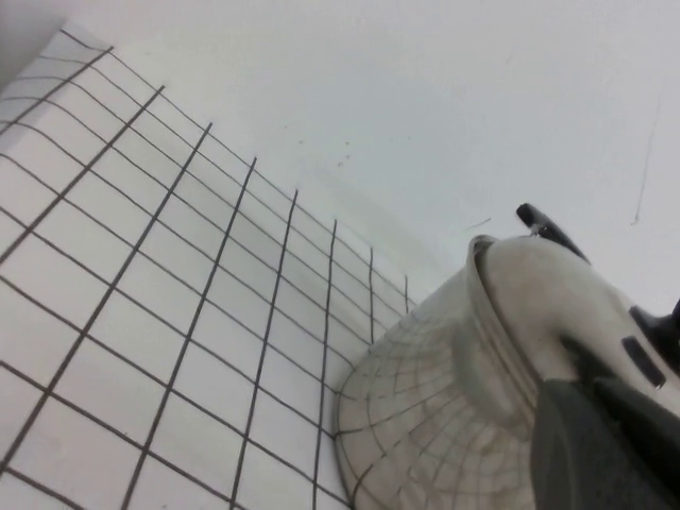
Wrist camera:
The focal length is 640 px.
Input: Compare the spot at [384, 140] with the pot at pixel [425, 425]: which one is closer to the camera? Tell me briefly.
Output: The pot at pixel [425, 425] sits closer.
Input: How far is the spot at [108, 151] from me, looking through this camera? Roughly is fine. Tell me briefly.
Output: It's roughly 40 cm from the lens.
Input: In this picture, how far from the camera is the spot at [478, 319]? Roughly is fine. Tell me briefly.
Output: The camera is 32 cm from the spot at [478, 319].
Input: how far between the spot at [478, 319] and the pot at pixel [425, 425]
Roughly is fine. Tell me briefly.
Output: About 6 cm.
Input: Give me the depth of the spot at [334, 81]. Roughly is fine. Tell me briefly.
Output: The camera is 52 cm from the spot at [334, 81].
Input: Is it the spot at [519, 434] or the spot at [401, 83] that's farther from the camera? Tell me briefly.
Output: The spot at [401, 83] sits farther back.
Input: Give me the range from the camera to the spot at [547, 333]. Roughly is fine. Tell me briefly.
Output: I'd estimate 30 cm.
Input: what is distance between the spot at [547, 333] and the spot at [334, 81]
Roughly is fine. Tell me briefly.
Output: Roughly 30 cm in a straight line.
